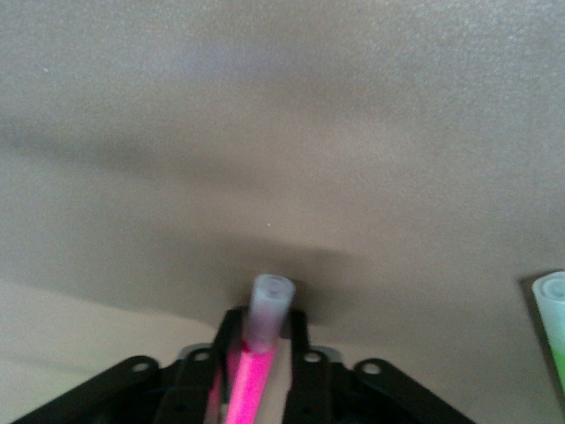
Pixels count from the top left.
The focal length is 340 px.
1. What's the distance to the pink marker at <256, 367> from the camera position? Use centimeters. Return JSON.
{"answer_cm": 15.1}
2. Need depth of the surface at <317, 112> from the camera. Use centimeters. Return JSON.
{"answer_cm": 10.5}
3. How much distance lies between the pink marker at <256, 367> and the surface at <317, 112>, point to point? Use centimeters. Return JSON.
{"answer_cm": 11.2}
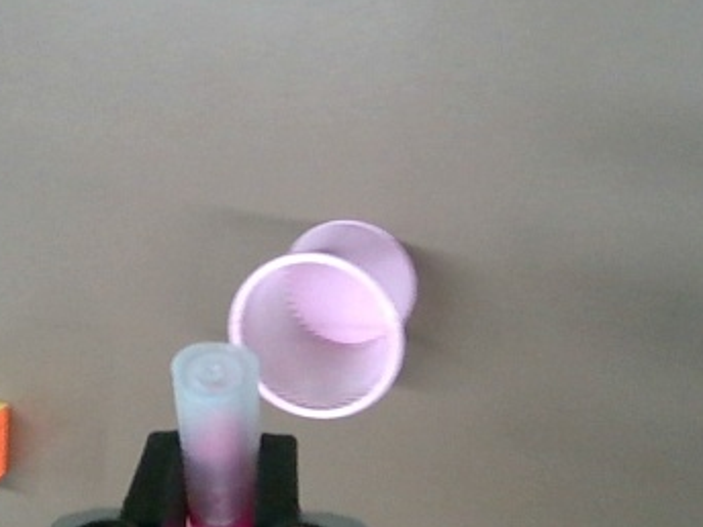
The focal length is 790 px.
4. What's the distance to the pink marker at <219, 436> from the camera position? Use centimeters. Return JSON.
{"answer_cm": 14.4}
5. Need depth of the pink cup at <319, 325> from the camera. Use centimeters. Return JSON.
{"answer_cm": 50.5}
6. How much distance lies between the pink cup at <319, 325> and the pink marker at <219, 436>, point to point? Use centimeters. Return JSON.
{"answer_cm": 36.1}
